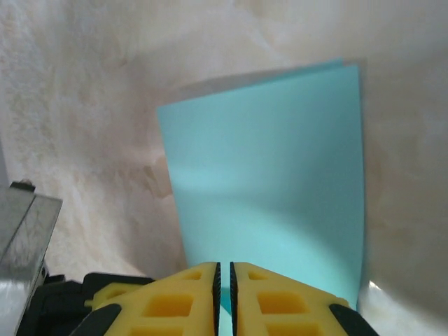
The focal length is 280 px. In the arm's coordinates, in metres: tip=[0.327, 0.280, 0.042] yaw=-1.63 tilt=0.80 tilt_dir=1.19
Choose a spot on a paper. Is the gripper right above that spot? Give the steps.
Paper: pixel (273, 182)
Where the gripper would land: (277, 243)
Gap right in the picture ≈ -0.003 m
Gap up in the picture ≈ 0.026 m
Picture right, in the arm's axes = (cos(yaw), sin(yaw)) = (cos(-1.63), sin(-1.63)) = (-0.059, -0.998)
Picture up, in the arm's axes = (-sin(yaw), cos(yaw)) = (0.998, -0.059)
Move = gap right × picture right + gap up × picture up = -0.003 × (-0.059, -0.998) + 0.026 × (0.998, -0.059) = (0.026, 0.001) m
Target = tip + move = (0.327, 0.280) + (0.026, 0.001) = (0.353, 0.281) m
Distance to move = √(0.026² + 0.001²) = 0.026 m
Lined up (within 0.02 m)? 0.026 ≥ 0.02, so no
